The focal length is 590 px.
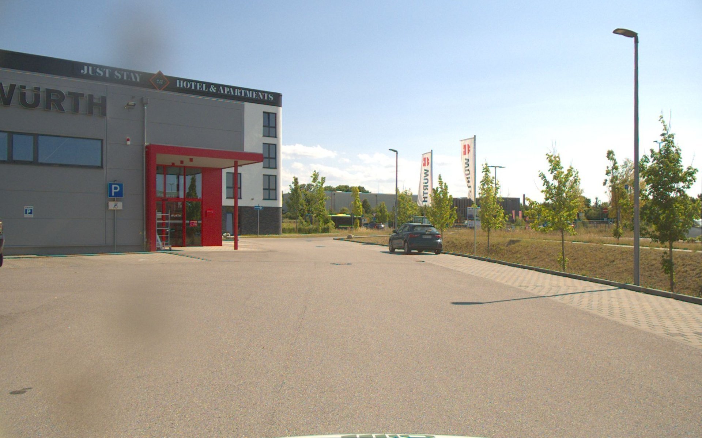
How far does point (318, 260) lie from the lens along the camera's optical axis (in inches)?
852

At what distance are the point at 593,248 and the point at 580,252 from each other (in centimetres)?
65

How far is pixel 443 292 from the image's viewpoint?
12.4 meters

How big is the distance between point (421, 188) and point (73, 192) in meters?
27.1

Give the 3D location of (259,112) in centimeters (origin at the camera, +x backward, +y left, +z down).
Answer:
(-6199, 1026, -1032)

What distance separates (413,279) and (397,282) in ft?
3.51

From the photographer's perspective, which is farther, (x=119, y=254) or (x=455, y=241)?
(x=455, y=241)

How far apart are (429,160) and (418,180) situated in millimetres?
1639

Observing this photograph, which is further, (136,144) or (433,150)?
(433,150)

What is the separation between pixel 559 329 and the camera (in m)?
8.30

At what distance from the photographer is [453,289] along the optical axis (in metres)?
13.1

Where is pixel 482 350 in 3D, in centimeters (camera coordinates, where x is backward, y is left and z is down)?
(-690, -147, 151)

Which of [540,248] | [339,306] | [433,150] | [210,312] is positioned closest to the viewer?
[210,312]

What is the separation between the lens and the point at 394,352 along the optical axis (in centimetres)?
679

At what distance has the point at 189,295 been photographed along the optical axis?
11.8 metres

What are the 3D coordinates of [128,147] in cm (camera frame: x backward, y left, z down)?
(-2495, 967, -275)

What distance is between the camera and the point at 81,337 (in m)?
7.69

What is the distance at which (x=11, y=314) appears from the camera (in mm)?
9351

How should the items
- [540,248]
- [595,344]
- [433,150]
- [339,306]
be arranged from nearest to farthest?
[595,344], [339,306], [540,248], [433,150]

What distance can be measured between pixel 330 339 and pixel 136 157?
2026cm

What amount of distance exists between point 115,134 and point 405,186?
2651 cm

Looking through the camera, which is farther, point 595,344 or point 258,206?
point 258,206

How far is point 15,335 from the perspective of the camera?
7727 mm
